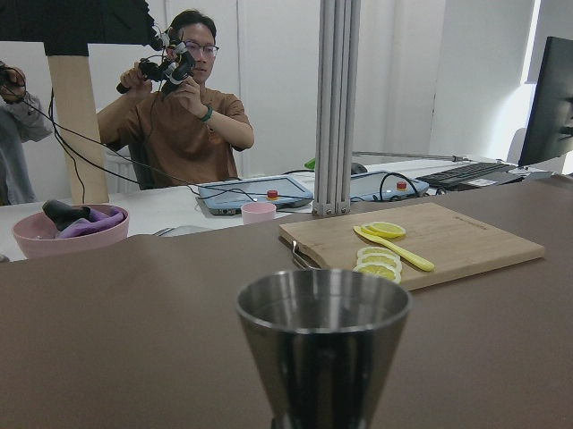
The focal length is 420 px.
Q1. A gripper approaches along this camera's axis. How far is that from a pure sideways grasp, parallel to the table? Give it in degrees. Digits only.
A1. 19

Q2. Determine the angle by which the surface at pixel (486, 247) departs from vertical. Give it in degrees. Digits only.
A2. 89

